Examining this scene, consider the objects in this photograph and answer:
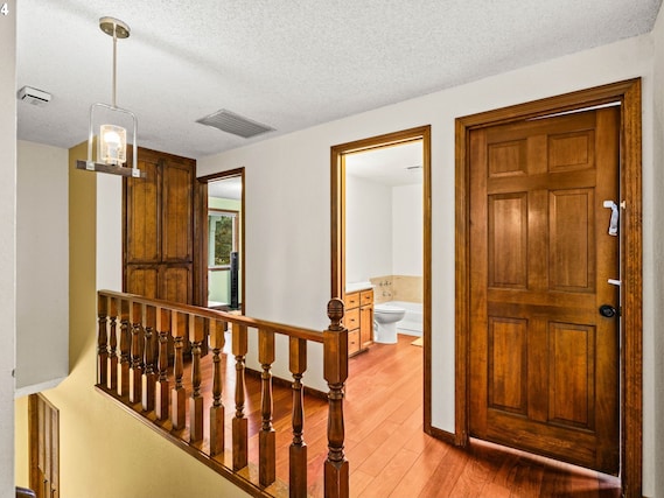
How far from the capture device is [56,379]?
3.71 meters

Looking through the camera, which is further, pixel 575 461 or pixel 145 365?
pixel 145 365

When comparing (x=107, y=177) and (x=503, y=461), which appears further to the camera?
(x=107, y=177)

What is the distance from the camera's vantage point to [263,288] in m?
3.67

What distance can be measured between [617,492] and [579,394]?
49cm

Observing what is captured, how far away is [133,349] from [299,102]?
2.36m

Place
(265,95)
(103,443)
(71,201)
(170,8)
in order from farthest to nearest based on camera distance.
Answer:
(71,201)
(103,443)
(265,95)
(170,8)

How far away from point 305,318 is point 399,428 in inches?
49.2

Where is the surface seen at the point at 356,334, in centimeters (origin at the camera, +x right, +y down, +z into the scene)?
(30, 104, 431)

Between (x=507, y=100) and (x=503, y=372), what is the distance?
1742 mm

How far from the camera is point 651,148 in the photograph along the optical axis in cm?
179

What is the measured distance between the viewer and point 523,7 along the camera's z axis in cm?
163

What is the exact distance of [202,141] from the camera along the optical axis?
368 centimetres

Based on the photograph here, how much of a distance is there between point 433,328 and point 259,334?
129 centimetres

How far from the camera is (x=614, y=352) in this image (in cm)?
196

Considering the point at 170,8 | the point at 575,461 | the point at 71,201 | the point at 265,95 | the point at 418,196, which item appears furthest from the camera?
the point at 418,196

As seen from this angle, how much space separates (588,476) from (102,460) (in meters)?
3.78

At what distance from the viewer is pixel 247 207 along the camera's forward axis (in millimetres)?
3768

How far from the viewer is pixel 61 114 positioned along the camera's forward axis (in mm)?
2881

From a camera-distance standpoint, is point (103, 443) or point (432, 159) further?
point (103, 443)

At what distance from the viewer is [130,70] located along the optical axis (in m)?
2.18

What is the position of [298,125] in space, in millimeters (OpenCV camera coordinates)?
(-310, -1129, 3206)

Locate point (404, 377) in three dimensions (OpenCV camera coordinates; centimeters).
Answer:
(73, 129, 355)
